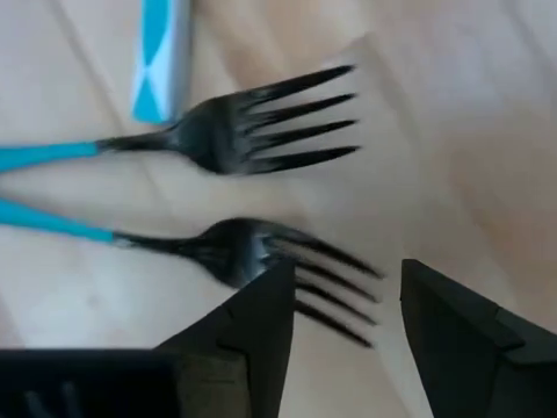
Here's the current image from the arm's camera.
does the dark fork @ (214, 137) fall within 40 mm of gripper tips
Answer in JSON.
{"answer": false}
